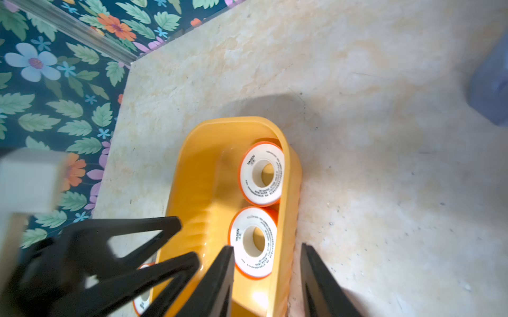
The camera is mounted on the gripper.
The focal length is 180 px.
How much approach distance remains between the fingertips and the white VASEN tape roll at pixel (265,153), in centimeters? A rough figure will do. Still 12 cm.
